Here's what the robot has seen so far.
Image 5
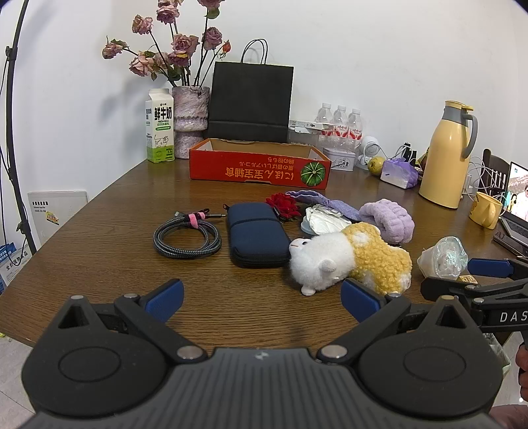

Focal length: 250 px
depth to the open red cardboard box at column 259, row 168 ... 54 centimetres.
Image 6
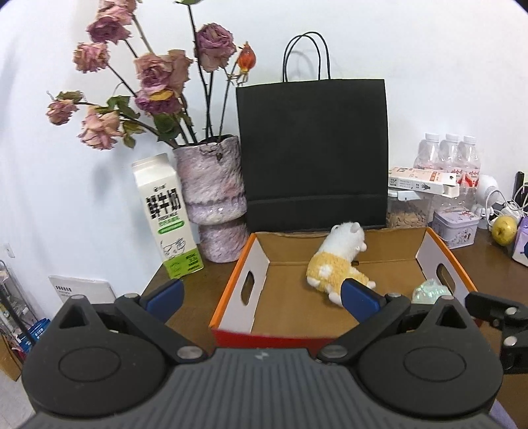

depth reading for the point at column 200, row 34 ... 26 centimetres.
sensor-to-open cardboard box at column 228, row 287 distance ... 31 centimetres.
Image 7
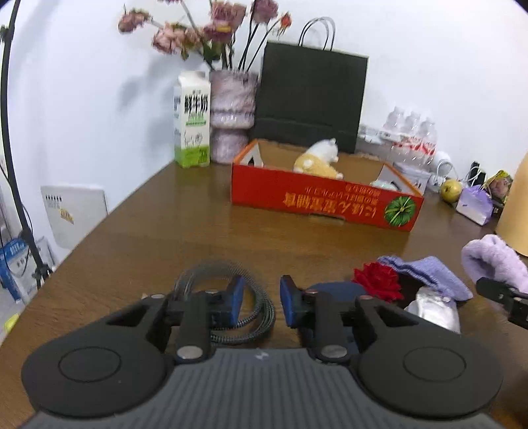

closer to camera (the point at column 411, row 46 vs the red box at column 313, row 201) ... The red box at column 313, row 201.
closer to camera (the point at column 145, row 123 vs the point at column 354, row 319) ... The point at column 354, row 319.
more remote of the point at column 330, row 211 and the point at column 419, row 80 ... The point at column 419, row 80.
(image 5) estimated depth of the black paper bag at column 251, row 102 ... 71 centimetres.
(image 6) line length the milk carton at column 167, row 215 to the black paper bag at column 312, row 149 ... 27 centimetres.
